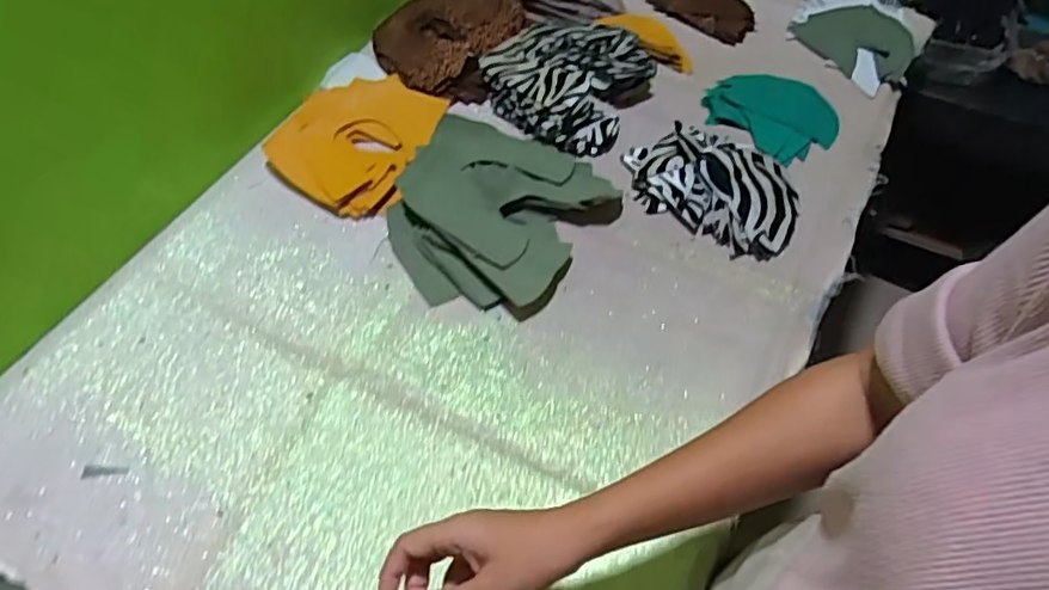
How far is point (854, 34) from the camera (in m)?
0.834
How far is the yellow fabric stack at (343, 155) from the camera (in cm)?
77.6
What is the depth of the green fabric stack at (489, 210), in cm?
70.3
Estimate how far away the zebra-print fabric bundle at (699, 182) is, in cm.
71.4
